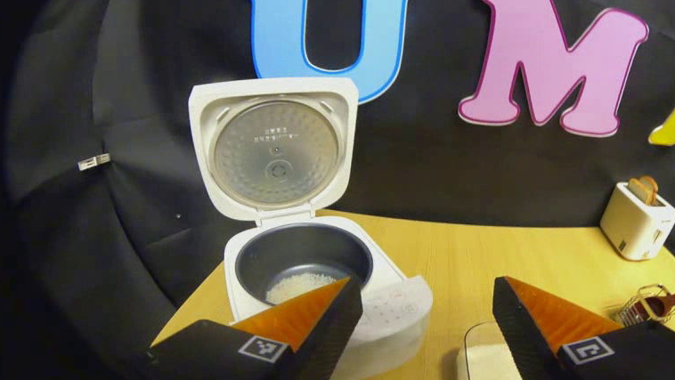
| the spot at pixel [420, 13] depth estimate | 36 cm |
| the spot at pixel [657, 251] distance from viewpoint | 35 cm |
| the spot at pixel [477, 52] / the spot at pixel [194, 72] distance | 59 cm |
